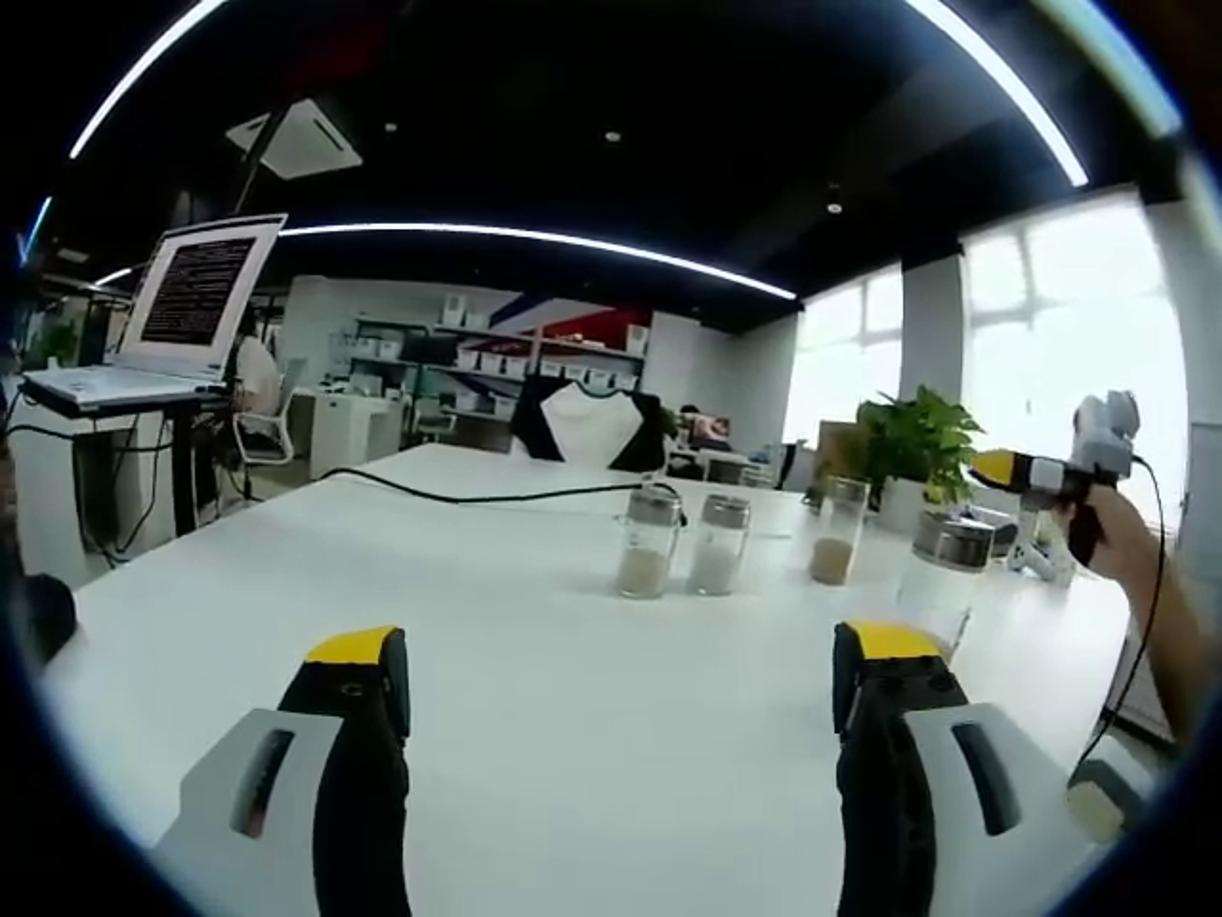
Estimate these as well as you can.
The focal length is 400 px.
The camera is separated from the potted plant at 919,440 by 775 millimeters.
The true length of the small jar at 652,524, not its pixel size, is 95 millimeters.
A grasp on the small jar at 652,524 requires a jaw opening of about 42 millimeters.
The small jar at 652,524 lies at roughly 323 millimeters from the camera.
